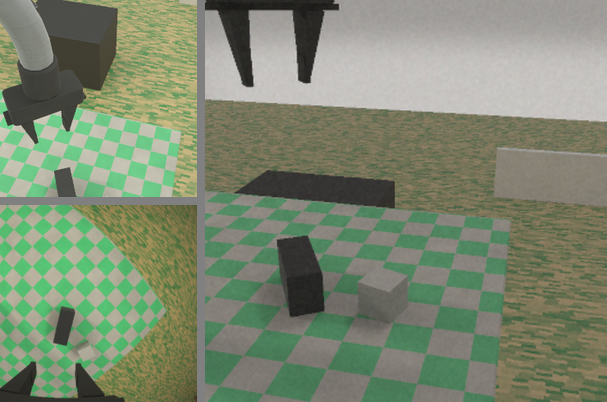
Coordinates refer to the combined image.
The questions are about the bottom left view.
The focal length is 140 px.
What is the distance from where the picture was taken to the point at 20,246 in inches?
11.93

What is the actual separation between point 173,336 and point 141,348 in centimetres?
44.5

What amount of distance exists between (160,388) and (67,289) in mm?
1966

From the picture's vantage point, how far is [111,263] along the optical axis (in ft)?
1.185

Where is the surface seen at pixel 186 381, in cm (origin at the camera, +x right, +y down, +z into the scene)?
(146.2, 116.9, 171.4)

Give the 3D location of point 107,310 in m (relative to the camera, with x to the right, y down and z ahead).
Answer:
(0.023, 0.019, 0.378)

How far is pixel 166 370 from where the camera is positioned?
153.6cm

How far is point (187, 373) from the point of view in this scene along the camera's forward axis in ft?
5.492

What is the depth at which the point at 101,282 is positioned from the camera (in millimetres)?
363

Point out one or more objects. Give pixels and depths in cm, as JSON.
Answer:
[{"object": "cube", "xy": [85, 350], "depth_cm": 34.5}, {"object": "block", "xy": [63, 325], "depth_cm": 31.4}]

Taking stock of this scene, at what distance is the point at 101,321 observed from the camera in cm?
37.9

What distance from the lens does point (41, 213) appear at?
30.0cm

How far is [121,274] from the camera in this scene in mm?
371
